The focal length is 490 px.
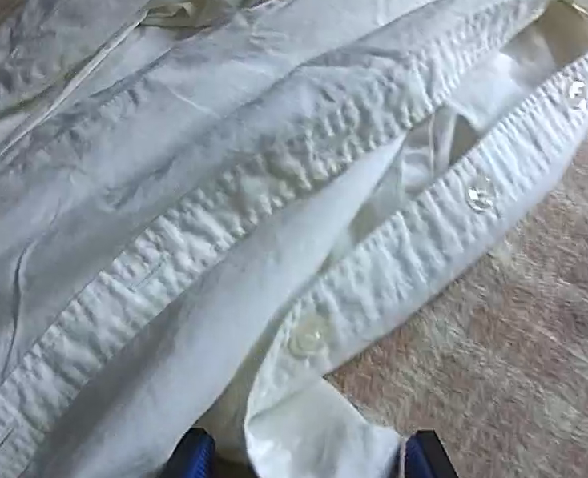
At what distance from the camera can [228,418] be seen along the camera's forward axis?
0.11m

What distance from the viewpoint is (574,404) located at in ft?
0.45

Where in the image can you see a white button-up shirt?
[226, 113]

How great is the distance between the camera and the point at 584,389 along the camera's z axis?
138 millimetres

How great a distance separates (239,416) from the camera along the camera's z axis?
111 millimetres
